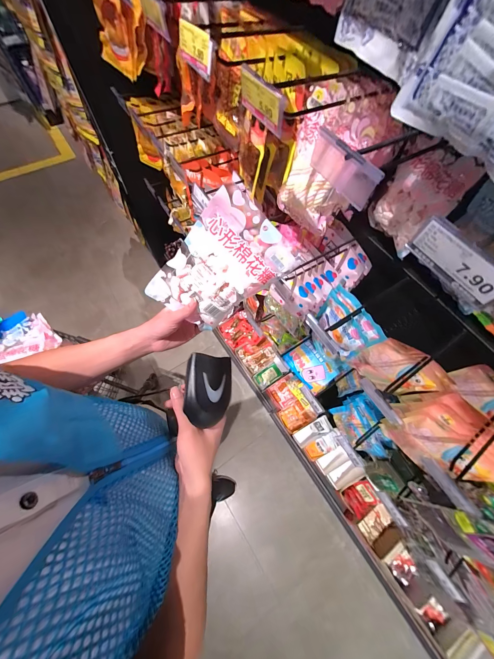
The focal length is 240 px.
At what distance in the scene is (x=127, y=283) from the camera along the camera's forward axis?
1.666 meters

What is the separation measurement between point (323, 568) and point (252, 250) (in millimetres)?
1359

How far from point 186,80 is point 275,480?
156.1cm

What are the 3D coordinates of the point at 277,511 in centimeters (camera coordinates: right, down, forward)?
(14.8, 86.9, 115.8)

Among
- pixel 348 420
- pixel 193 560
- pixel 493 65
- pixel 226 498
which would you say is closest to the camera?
pixel 493 65

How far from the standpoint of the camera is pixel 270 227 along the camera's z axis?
0.362 metres

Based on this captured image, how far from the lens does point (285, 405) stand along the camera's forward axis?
1.212 metres

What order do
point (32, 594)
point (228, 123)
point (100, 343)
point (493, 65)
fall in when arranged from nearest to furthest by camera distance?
point (32, 594) → point (493, 65) → point (100, 343) → point (228, 123)

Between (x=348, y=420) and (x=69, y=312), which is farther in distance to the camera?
(x=69, y=312)

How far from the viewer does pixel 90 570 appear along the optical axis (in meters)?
0.184

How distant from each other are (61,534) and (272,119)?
1.652 ft

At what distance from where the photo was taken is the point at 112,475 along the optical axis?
26.4 cm

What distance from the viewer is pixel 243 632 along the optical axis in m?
1.046

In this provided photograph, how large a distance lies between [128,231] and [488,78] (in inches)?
74.11

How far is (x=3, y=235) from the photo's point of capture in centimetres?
160.0

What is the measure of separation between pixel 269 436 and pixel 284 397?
0.792 ft

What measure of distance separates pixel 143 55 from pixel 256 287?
2.858 feet

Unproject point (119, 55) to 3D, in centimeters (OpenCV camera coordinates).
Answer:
(-38.4, -82.4, 72.9)

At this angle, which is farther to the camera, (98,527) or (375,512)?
(375,512)

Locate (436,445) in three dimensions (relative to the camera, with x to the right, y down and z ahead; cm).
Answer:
(41.6, 25.4, 53.0)

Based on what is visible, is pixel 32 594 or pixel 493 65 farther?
pixel 493 65

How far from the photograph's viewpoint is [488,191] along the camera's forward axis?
1.321 ft

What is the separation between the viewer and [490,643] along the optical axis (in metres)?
0.538
